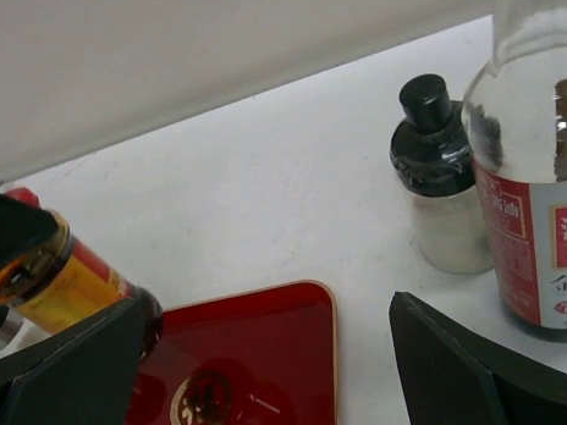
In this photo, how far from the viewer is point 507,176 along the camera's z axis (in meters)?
0.193

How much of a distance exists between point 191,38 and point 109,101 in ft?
0.564

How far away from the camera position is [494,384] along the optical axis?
0.252 ft

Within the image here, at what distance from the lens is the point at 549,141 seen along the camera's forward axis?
0.176 m

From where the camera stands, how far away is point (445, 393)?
0.097m

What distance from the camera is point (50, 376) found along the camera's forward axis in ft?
0.288

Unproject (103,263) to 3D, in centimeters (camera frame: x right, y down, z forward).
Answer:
(-11.6, 3.3, 30.6)

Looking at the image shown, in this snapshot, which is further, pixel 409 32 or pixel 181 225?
pixel 409 32

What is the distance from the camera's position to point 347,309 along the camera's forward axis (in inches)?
14.25

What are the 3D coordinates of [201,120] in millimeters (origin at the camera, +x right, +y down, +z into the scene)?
(-107, -119, 631)

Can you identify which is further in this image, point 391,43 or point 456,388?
point 391,43

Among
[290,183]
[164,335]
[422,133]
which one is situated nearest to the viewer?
[422,133]

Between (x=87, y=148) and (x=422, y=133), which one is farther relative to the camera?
(x=87, y=148)

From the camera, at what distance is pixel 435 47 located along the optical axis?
0.515 metres

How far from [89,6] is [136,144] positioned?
0.176m

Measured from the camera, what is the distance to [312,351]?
1.143 ft

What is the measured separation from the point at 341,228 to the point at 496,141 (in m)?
0.233

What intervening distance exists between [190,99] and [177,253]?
27.1 centimetres

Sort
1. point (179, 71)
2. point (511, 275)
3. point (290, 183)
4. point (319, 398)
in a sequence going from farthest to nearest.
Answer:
point (179, 71)
point (290, 183)
point (319, 398)
point (511, 275)

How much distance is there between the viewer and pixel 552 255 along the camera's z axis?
0.216m

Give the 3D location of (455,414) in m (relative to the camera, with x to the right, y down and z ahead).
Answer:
(0.034, 0.040, 0.091)

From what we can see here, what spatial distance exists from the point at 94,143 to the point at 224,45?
29.0cm

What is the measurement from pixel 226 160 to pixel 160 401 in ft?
0.900
